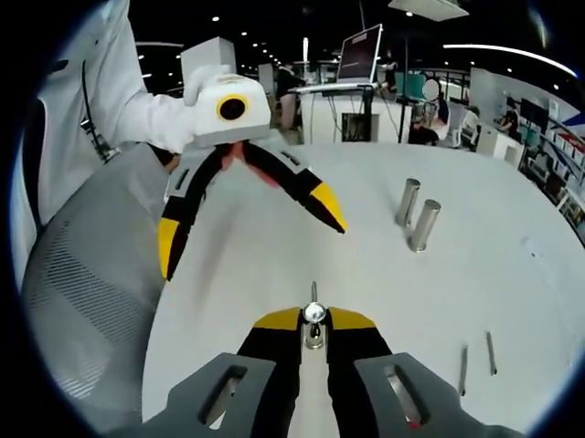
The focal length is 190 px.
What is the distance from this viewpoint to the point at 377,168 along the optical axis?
0.382 meters

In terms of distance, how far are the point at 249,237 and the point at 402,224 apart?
0.682ft

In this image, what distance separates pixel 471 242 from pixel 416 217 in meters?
0.099

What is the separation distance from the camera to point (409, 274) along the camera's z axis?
18.6cm

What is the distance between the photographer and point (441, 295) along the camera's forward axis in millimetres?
159

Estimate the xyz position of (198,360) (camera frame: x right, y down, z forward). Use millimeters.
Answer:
(-97, 126, 125)

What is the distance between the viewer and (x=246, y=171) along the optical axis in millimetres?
414

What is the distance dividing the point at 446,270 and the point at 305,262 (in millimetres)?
170

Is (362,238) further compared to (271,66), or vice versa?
(271,66)

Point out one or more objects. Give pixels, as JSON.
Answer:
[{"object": "cotter pin", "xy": [314, 300]}]

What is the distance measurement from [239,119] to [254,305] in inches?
6.95

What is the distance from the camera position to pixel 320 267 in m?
0.205

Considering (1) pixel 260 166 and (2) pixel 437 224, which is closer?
(1) pixel 260 166

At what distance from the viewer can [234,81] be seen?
0.398ft

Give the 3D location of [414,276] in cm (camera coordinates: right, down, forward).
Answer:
(12.0, 5.8, 18.2)

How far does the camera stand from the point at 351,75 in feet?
1.914

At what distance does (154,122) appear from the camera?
19.1cm

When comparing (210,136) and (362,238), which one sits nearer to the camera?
(210,136)
